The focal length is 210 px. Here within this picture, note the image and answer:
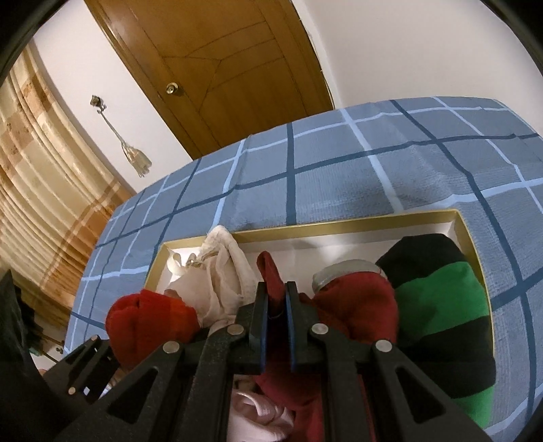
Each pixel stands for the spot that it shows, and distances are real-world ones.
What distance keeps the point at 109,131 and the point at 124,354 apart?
120.4 centimetres

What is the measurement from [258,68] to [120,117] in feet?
2.464

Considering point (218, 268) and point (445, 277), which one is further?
point (218, 268)

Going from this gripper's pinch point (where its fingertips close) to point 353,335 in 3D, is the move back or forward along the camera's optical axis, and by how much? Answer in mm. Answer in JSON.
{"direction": "back", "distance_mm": 46}

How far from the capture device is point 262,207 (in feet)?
0.757

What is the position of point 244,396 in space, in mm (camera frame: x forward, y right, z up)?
(81, -15, -81)

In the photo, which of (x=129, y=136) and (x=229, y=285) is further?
(x=129, y=136)

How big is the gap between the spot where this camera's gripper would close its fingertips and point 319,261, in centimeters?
4.6

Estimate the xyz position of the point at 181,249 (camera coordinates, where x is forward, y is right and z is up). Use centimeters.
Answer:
(22.4, -10.7, -1.7)

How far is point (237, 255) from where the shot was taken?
14.7cm

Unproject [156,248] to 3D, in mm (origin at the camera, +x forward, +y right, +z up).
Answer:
(272, -171, -21)

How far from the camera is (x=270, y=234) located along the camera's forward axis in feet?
0.568

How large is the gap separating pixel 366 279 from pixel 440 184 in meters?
0.152

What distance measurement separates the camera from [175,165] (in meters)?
1.041

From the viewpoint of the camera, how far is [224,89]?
0.834 m

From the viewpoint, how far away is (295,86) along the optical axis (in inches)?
35.87

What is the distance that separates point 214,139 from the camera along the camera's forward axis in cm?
101.2

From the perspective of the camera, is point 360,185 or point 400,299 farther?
point 360,185

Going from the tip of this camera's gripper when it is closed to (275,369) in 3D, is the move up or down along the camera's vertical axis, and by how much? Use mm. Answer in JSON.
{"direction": "down", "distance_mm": 29}

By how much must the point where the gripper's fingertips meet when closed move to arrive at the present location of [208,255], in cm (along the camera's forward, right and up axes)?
(2.5, -5.1, 2.0)

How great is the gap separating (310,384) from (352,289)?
0.166 ft

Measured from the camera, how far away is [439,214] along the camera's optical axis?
4.58 inches

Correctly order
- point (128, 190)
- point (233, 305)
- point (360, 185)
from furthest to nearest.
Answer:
1. point (128, 190)
2. point (360, 185)
3. point (233, 305)

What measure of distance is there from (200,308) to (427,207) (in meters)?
0.196

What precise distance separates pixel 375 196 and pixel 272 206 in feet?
0.358

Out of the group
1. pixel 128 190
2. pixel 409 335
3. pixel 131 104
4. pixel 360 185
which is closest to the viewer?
pixel 409 335

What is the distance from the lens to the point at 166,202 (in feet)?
1.160
